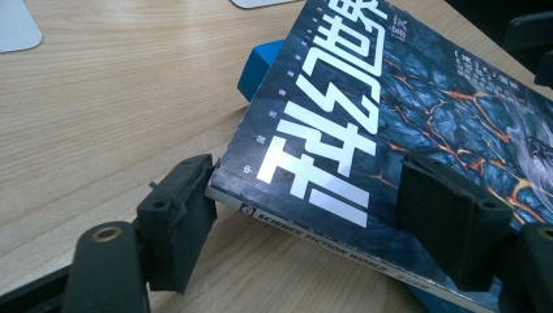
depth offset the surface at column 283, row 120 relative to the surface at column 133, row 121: -0.052 m.
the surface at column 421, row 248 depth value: 0.085 m.
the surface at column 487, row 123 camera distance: 0.163 m.
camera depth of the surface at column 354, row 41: 0.158 m.
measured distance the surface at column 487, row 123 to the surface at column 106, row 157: 0.205 m.
